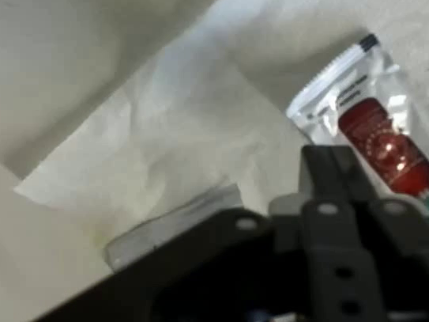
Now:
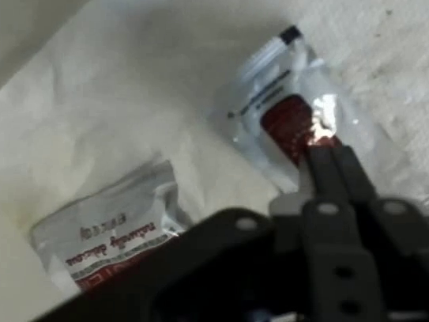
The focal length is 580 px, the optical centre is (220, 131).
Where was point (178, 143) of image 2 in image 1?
[244, 169]
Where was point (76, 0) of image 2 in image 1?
[152, 42]
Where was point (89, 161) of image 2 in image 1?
[162, 185]
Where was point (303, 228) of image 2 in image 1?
on the gripper
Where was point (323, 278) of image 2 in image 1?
on the gripper
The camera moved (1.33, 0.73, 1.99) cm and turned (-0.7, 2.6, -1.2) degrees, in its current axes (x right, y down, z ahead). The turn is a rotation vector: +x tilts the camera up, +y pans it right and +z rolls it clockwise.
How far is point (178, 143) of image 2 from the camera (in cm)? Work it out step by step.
Same point in image 1: (244, 169)
Lens distortion: small
Without the rotation = (244, 169) rotated by (0.7, -2.6, 1.2) degrees = (217, 162)
Shift in x = 217 - 178 = 39 px
Pixels from centre = 217 - 220 = -3 px
Depth = (focal length * move right - pixels from centre * move ahead) / shift = (580 * 1.33 - (-3) * 1.99) / 39 = (771.4 - (-5.97)) / 39 = 777.37 / 39 = 19.9 cm
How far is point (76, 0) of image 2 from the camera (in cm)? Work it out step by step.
Same point in image 1: (152, 42)
Lens distortion: small
Without the rotation = (152, 42) rotated by (0.7, -2.6, 1.2) degrees = (127, 32)
Shift in x = 127 - 76 = 51 px
Pixels from centre = 127 - 220 = -93 px
Depth = (focal length * move right - pixels from centre * move ahead) / shift = (580 * 1.33 - (-93) * 1.99) / 51 = (771.4 - (-185.07)) / 51 = 956.47 / 51 = 18.8 cm
